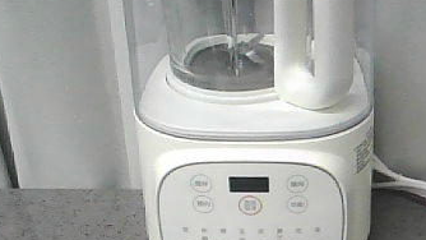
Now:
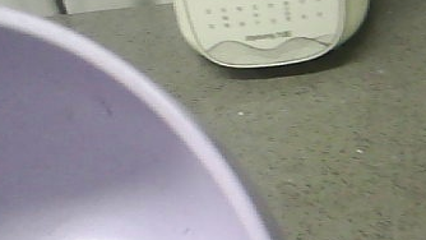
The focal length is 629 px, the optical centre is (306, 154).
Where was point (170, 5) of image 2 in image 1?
[139, 195]
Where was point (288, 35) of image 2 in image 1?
out of view
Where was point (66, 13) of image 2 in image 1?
[17, 186]
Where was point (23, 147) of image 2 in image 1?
out of view
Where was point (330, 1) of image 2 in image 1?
[333, 235]
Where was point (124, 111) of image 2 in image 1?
out of view
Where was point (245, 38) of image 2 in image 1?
out of view
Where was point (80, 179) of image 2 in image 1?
out of view
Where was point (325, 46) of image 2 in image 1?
out of view
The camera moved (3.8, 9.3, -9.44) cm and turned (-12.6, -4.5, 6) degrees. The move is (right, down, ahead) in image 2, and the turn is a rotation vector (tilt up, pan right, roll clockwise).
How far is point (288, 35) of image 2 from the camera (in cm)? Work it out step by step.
In image 1: out of view, so can't triangulate
Estimated depth: about 61.6 cm
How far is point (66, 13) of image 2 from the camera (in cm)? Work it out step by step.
In image 1: (17, 186)
Lens distortion: small
Without the rotation = (17, 186) rotated by (12.6, 4.5, -6) degrees = (71, 75)
Shift in y = 75 - 13 = 62 px
Pixels from centre = 75 - 154 = -79 px
Depth = (focal length * move down - pixels from centre * move ahead) / shift = (629 * 9.3 - (-79) * (-9.44)) / 62 = (5849.7 - 745.76) / 62 = 5103.94 / 62 = 82.3 cm
